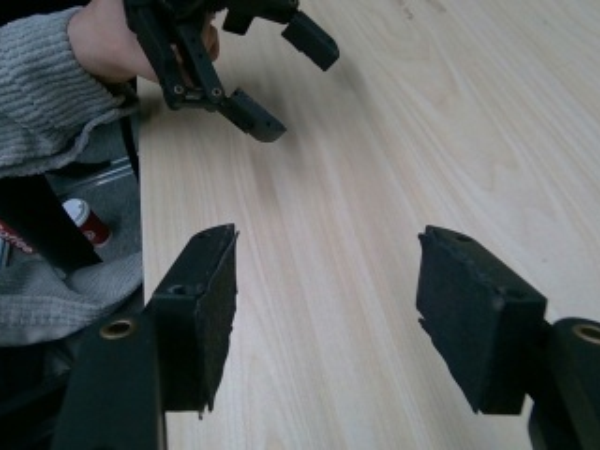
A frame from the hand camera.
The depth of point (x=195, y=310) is 2.8 in.
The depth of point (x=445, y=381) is 8.2 in.
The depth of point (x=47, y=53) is 11.2 in.
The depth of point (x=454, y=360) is 3.4 in.
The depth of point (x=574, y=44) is 11.7 in.
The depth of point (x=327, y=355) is 9.0 in.
